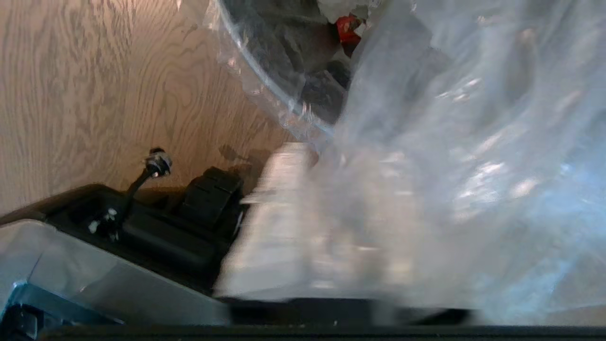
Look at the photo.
**what depth is the spot at (x=168, y=284) at
Roughly is fine. Write numbers in words.**
Eleven inches.

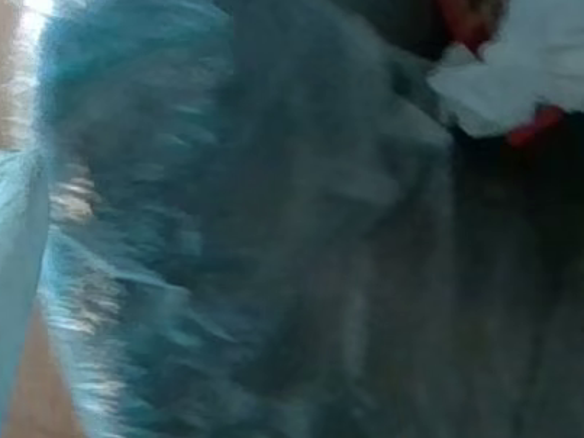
**what depth is the trash bag located at (x=276, y=295) at
Roughly is fine. Write numbers in words.**
Seven inches.

